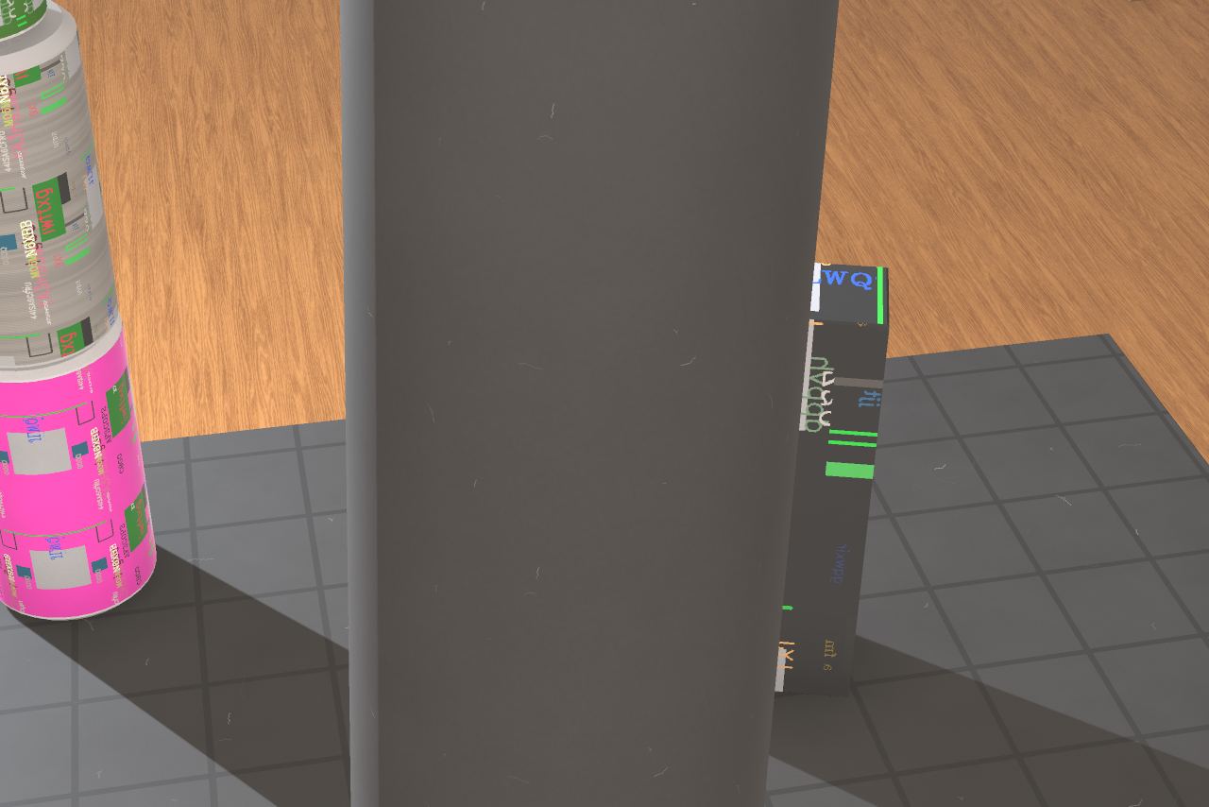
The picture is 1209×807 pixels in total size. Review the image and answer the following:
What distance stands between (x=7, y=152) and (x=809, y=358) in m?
0.278

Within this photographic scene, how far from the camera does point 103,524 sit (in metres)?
0.782

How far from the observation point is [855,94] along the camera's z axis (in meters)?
2.880

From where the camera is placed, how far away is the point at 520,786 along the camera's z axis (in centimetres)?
29.3

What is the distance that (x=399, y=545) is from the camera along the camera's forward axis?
0.288 metres

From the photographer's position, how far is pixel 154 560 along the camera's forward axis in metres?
0.824

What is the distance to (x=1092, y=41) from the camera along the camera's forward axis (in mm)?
3034

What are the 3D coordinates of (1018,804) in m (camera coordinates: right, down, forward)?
(0.149, 0.144, 0.729)

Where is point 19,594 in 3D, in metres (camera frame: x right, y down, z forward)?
(-0.229, 0.075, 0.794)

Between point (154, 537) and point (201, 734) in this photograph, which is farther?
point (154, 537)

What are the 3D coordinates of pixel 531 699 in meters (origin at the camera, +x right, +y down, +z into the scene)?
(-0.010, 0.042, 0.287)

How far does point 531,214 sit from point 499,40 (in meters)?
0.023

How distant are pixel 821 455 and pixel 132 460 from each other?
0.886 ft

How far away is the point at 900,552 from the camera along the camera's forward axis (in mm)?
845

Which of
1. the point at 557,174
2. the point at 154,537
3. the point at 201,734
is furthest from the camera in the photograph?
the point at 154,537

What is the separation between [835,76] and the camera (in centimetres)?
292.7

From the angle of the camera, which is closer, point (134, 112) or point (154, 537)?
point (154, 537)

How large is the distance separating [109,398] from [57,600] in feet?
0.297

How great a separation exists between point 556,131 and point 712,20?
2.3cm

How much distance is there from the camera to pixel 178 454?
2.937 feet

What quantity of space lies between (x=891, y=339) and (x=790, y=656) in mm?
1626

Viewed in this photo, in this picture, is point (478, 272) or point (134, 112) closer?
point (478, 272)

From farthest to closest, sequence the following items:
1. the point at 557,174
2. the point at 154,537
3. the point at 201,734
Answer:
1. the point at 154,537
2. the point at 201,734
3. the point at 557,174
